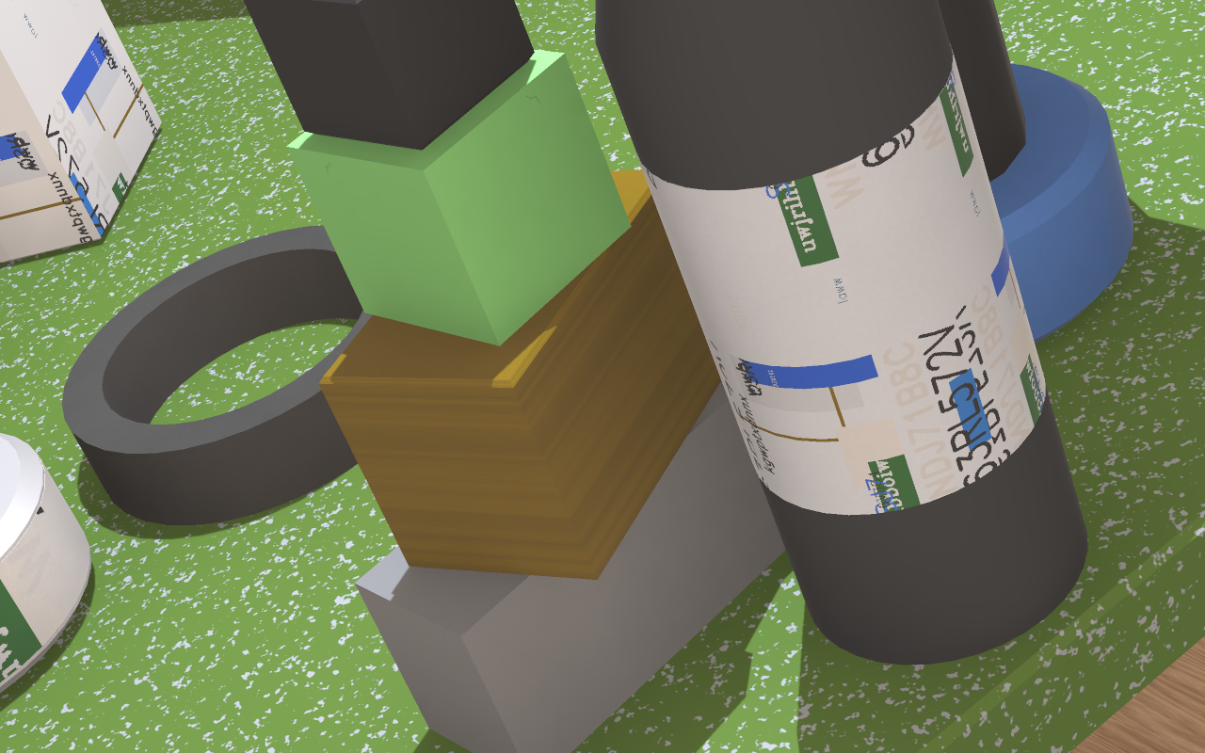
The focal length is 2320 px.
Input: What is the distance between the block located at 532,414 and the cube located at 472,208, measured point to point? Measure in centimetres.
Output: Close to 3.9 centimetres.
Input: Between point 764,544 and point 826,200, which is at greater depth?
Output: Point 764,544 is more distant.
Input: The block located at 532,414 closer than 20 centimetres to the lens? Write 1 for yes and 0 for no.
Output: 0
Input: What is the distance between the camera and the cube located at 472,208? Measure in centimetres.
Output: Depth: 42.1 centimetres.
Input: Not the pixel distance, the real one: how far is point 826,200 from point 348,305? Measure in centimetres.
Output: They're about 26.9 centimetres apart.
